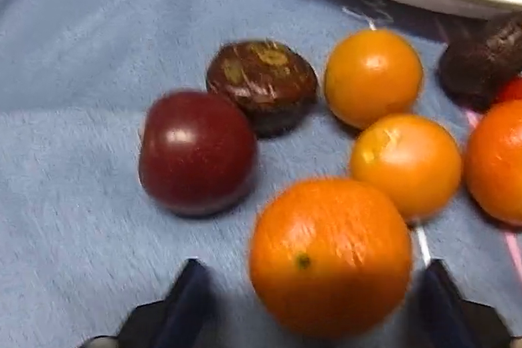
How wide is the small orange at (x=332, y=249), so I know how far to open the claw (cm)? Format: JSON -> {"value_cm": 4.1}
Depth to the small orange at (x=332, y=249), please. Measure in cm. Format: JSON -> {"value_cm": 9.5}
